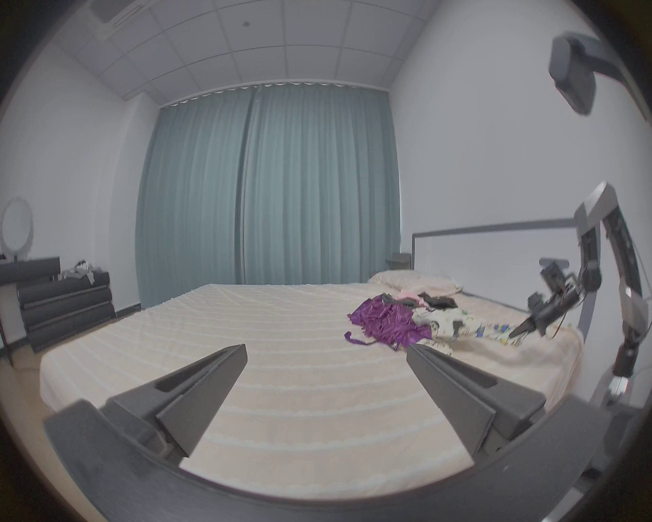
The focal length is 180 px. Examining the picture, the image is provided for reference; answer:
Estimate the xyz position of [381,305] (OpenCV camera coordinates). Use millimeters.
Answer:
(222, 177, 667)

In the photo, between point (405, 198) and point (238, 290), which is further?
point (405, 198)

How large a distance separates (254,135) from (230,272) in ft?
5.04

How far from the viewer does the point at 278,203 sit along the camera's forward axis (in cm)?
172.9

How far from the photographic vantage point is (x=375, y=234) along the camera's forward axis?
6.273ft

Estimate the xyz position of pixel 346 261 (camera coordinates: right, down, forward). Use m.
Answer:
(0.228, 0.007, 1.836)

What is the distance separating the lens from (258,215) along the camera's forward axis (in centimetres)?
171.4

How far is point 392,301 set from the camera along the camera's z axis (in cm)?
71.2

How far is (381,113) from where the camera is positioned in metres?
1.78

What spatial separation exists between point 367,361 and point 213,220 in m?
1.91

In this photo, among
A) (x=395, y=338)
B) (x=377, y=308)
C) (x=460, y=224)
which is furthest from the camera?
(x=460, y=224)

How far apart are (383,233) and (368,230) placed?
0.19 metres

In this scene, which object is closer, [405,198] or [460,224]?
[460,224]

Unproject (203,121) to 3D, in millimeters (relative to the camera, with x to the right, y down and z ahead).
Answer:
(-1532, -1757, 1564)

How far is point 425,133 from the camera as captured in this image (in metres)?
1.26

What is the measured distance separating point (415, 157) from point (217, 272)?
92.56 inches

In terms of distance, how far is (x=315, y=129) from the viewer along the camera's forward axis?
1722 mm

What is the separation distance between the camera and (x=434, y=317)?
0.49 metres

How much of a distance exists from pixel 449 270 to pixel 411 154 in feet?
4.08

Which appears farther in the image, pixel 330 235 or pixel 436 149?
pixel 330 235

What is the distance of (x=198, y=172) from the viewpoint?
1.60 meters

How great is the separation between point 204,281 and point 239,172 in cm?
123.6

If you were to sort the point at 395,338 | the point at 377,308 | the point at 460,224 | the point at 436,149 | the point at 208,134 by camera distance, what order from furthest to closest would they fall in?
the point at 208,134, the point at 436,149, the point at 460,224, the point at 377,308, the point at 395,338
